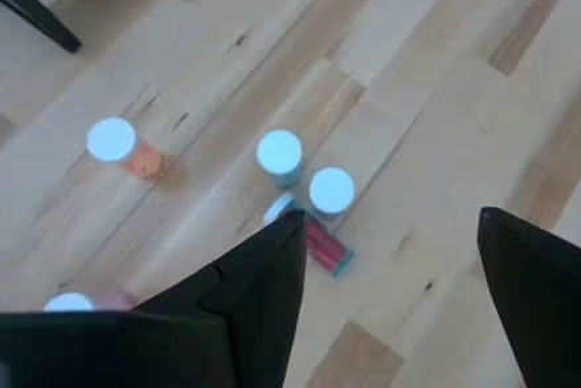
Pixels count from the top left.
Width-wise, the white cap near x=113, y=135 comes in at 0.03 m.
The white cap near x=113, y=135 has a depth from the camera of 0.25 m.
